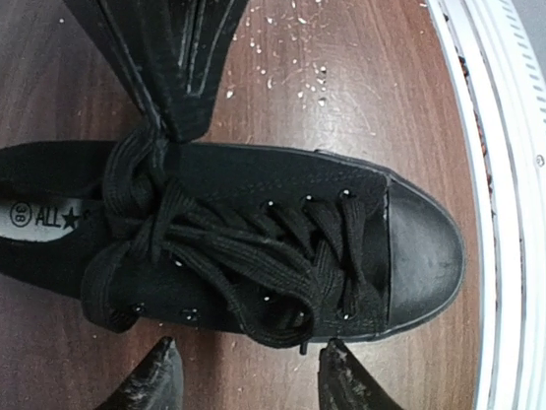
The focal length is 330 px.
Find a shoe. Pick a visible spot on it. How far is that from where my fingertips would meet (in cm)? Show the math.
Where the fingertips would meet: pixel (250, 355), depth ≈ 9.3 cm
Shoe: pixel (287, 247), depth ≈ 11.4 cm
Forward = object depth - fingertip depth = 11.4 - 9.3 = 2.1 cm
Right of the fingertips ≈ 1.3 cm
Down from the fingertips ≈ -3.0 cm
Distance = √(forward² + right² + down²) = √(2.1² + 1.3² + (-3.0)²) = 3.9 cm
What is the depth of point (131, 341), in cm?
14.8
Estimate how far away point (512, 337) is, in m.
0.16
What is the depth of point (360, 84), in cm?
19.1
